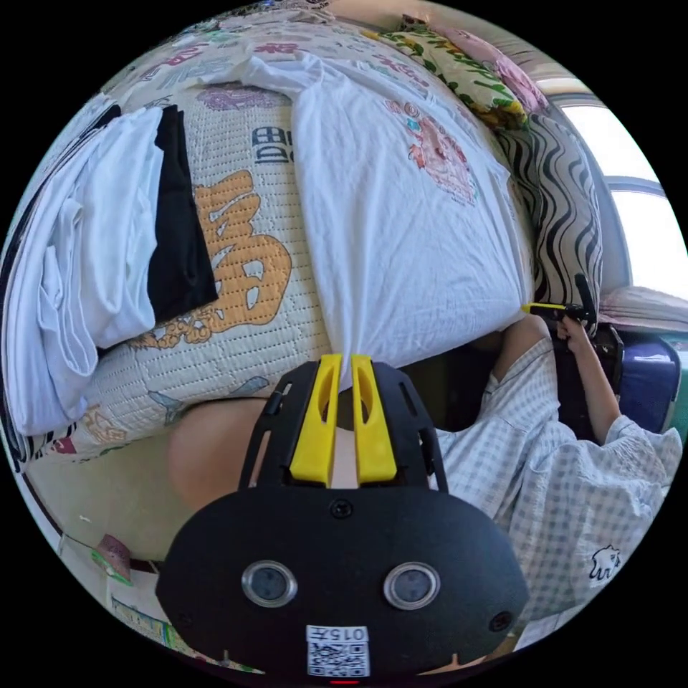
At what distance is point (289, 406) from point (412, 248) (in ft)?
0.724

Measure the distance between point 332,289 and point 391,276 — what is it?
2.79 inches

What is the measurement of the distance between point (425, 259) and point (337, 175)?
0.141m

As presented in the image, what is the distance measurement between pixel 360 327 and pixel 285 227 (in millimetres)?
118

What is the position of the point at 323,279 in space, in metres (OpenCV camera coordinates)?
(-0.023, -0.064, 0.174)

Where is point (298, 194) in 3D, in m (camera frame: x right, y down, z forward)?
(-0.048, -0.149, 0.154)

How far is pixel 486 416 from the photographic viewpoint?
0.301 m

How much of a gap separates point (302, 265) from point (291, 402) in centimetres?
12.8

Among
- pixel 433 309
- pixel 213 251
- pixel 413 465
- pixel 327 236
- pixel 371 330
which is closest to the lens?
pixel 413 465

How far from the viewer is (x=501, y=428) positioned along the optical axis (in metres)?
0.251

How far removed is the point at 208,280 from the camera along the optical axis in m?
0.125

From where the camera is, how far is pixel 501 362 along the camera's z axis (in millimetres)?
408

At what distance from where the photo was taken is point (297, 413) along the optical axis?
8.0 centimetres

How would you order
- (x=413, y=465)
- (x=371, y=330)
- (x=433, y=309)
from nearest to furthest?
1. (x=413, y=465)
2. (x=371, y=330)
3. (x=433, y=309)

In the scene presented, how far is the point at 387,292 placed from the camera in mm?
204

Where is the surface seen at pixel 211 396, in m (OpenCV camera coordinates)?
(-0.116, 0.039, 0.144)

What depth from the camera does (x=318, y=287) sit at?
0.566 ft

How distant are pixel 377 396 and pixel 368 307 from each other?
0.124 metres

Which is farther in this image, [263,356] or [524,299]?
[524,299]

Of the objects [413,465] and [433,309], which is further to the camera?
[433,309]

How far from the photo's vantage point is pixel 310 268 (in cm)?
16.9

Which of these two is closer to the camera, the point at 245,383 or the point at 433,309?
the point at 245,383

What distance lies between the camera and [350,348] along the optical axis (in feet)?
0.647
